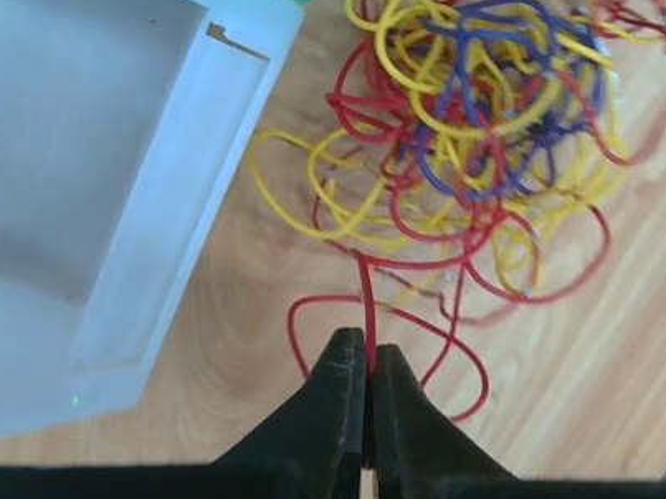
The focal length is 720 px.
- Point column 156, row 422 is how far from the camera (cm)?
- Somewhere near 24.3 centimeters.
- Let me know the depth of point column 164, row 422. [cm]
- Roughly 24.3 centimeters.
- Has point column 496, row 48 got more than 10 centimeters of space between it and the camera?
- Yes
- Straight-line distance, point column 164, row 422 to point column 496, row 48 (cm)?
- Just about 16.0 centimeters.
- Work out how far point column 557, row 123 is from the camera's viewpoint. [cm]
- About 19.5 centimeters from the camera.
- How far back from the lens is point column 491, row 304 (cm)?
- About 24.0 centimeters.
